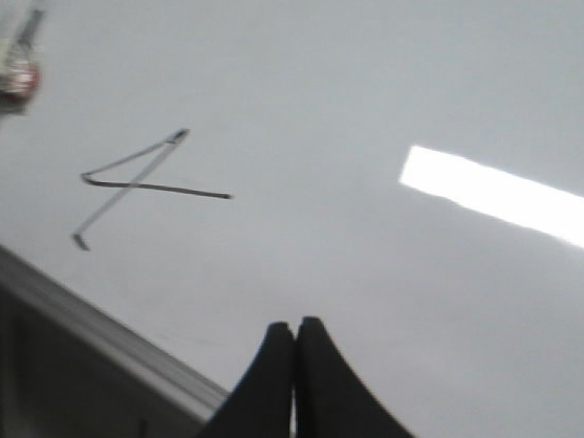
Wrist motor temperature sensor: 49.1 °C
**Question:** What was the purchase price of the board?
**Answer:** The purchase price of the board cannot be determined from the photo.

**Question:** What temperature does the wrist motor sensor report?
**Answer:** The wrist motor sensor reports a temperature of 49.1 °C.

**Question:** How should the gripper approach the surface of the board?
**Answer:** The gripper should approach slowly and apply only light pressure, so as to avoid scratching the surface or smudging the markings.

**Question:** the depth at the digit at pixel (134, 183)?
**Answer:** Around 13.0 inches.

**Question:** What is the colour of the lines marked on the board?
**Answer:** Dark grey or black.

